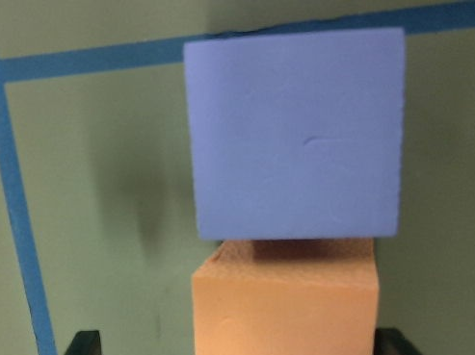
**In the real world, how wide is the purple block at pixel [296, 113], in cm? Return JSON.**
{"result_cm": 6.0}

**Could you estimate how far the purple block at pixel [296, 113] is from the camera, in cm? Return JSON.**
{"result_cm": 12.9}

**Find the distance between the orange block at pixel [285, 308] and the camera. Answer in cm. Return JSON.**
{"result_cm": 14.4}

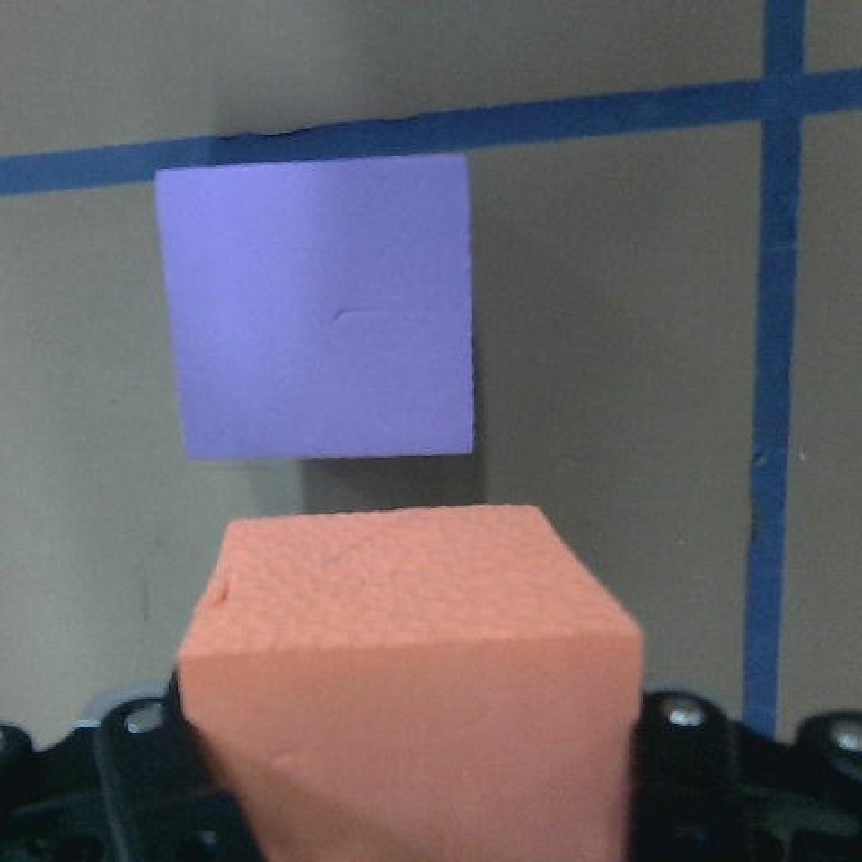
**Could you estimate how far the purple block at pixel [318, 277] is from the camera, in cm? Return JSON.**
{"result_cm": 16.5}

**Find the distance between the orange block at pixel [410, 683] and the camera. Answer in cm. Return JSON.**
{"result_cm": 10.6}

